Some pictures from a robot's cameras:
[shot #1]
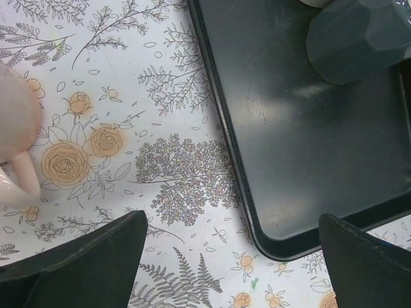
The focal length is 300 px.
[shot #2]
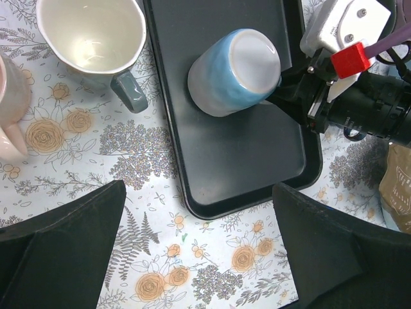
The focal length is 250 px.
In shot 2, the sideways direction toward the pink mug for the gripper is left.
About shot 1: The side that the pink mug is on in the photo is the left.
